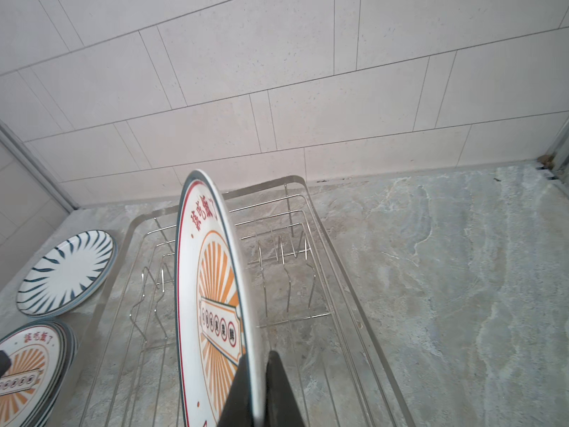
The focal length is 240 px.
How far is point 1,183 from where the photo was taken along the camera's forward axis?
1.746 feet

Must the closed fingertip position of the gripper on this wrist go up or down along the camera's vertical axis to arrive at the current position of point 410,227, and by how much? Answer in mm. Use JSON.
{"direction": "up", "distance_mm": 31}

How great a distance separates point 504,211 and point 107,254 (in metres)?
0.748

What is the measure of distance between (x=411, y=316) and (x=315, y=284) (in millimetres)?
133

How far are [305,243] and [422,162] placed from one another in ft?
1.059

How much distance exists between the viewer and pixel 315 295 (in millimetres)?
375

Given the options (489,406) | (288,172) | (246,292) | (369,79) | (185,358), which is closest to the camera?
(246,292)

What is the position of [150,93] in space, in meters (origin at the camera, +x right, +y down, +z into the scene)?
(-0.286, -0.237, 0.488)

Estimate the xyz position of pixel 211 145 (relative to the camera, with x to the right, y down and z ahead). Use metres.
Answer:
(-0.177, -0.150, 0.559)

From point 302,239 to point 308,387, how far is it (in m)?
0.229

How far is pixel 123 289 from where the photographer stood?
16.21 inches

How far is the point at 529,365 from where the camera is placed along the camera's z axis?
29.2 cm

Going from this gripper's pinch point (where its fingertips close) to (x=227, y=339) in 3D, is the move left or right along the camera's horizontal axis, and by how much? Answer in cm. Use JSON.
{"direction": "left", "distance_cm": 1.9}

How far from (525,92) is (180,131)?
2.126 ft

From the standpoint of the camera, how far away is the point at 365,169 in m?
0.586

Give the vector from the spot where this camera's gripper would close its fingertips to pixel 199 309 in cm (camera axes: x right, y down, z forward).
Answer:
(-5.5, 1.5, 9.0)

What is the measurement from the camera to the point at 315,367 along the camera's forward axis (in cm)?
30.4

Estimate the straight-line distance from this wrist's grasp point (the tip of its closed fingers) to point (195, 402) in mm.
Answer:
120

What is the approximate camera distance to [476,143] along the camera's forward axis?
53.7cm

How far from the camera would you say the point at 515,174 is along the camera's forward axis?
1.653ft

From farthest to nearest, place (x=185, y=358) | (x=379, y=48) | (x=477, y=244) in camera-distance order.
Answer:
(x=379, y=48), (x=477, y=244), (x=185, y=358)

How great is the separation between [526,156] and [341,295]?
47.9 centimetres

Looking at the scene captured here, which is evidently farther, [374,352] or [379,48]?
[379,48]

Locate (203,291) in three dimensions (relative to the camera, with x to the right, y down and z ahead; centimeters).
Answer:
(-6.2, 5.5, 17.1)

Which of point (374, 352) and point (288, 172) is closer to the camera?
point (374, 352)

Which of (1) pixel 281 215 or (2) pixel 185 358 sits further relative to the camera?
(1) pixel 281 215

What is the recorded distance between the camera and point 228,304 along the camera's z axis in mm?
127
